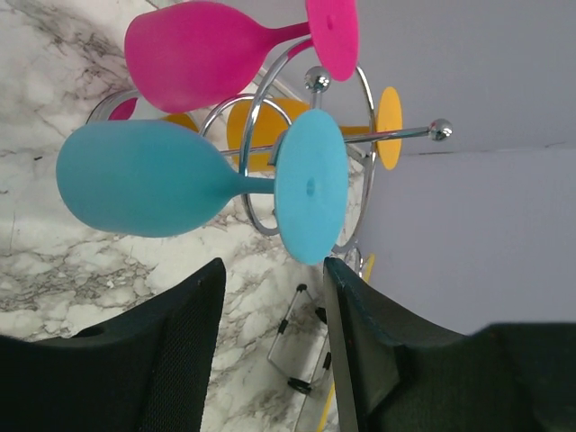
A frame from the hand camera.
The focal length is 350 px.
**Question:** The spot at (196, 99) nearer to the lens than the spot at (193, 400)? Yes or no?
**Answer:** no

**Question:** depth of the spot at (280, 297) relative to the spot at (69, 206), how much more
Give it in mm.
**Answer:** 394 mm

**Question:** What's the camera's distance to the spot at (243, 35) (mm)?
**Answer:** 249 mm

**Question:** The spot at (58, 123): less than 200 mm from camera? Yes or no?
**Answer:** no

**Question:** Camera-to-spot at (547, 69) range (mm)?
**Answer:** 484 mm

